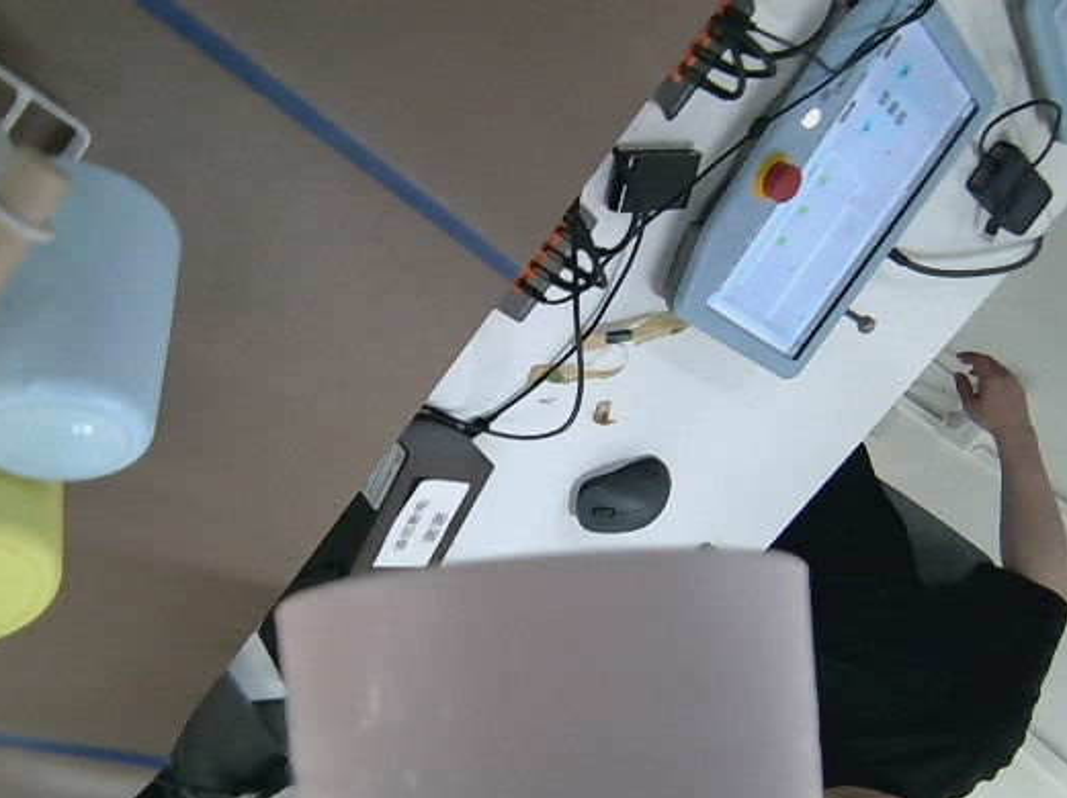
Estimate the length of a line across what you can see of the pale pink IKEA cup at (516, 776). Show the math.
Actual span ≈ 5.3 cm
Edge pixels: (295, 787), (820, 761)
Span in the image = √((820 − 295)² + (787 − 761)²) = 526 px
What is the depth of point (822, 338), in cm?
87.9
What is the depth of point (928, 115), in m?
0.778
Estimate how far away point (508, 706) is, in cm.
8.1
